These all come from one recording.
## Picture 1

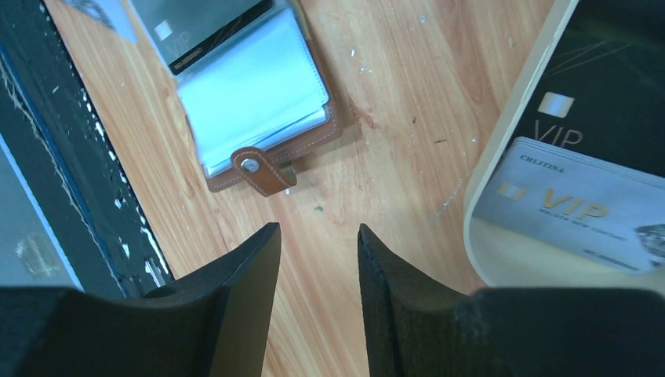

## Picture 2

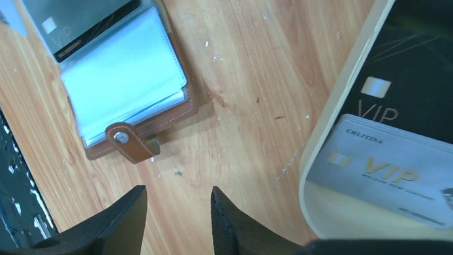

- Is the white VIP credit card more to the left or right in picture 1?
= right
